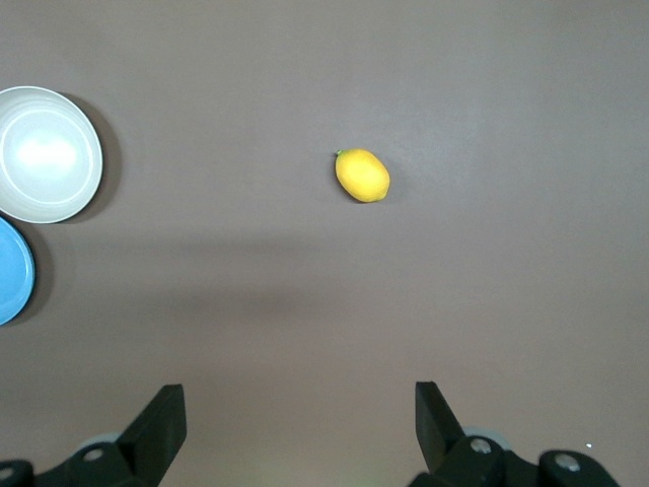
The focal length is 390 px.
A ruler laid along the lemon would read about 92 millimetres.
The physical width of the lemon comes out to 61 millimetres.
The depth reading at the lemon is 553 millimetres.
